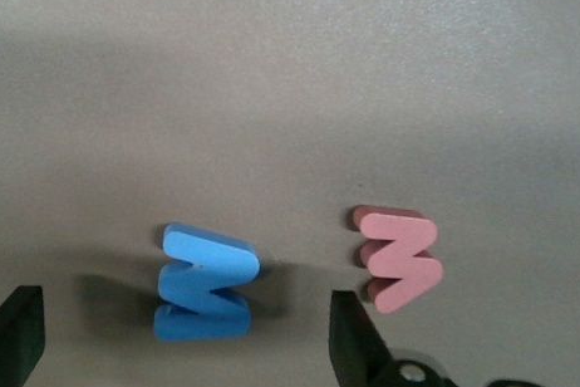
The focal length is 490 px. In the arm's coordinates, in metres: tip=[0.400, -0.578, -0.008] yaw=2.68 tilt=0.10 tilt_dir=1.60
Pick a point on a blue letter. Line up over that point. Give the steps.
Blue letter: at (205, 282)
Spot straight below the gripper: (188, 313)
Gap right in the picture ≈ 0.007 m
Gap up in the picture ≈ 0.016 m
Picture right, in the arm's axes = (cos(yaw), sin(yaw)) = (cos(2.68), sin(2.68)) = (-0.895, 0.445)
Picture up, in the arm's axes = (-sin(yaw), cos(yaw)) = (-0.445, -0.895)
Move = gap right × picture right + gap up × picture up = 0.007 × (-0.895, 0.445) + 0.016 × (-0.445, -0.895) = (-0.013, -0.011) m
Goal = tip + move = (0.400, -0.578) + (-0.013, -0.011) = (0.387, -0.589) m
Length of the move = √((-0.013)² + (-0.011)²) = 0.017 m
Lined up before moving (within 0.02 m)? 0.017 < 0.02, so yes
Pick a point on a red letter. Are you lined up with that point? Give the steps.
Red letter: at (399, 259)
Spot straight below the gripper: (188, 313)
Gap right in the picture ≈ 0.069 m
Gap up in the picture ≈ 0.020 m
Picture right, in the arm's axes = (cos(yaw), sin(yaw)) = (cos(2.68), sin(2.68)) = (-0.895, 0.445)
Picture up, in the arm's axes = (-sin(yaw), cos(yaw)) = (-0.445, -0.895)
Move = gap right × picture right + gap up × picture up = 0.069 × (-0.895, 0.445) + 0.020 × (-0.445, -0.895) = (-0.071, 0.013) m
Goal = tip + move = (0.400, -0.578) + (-0.071, 0.013) = (0.329, -0.565) m
Length of the move = √((-0.071)² + 0.013²) = 0.072 m
Lined up (within 0.02 m)? 0.072 ≥ 0.02, so no
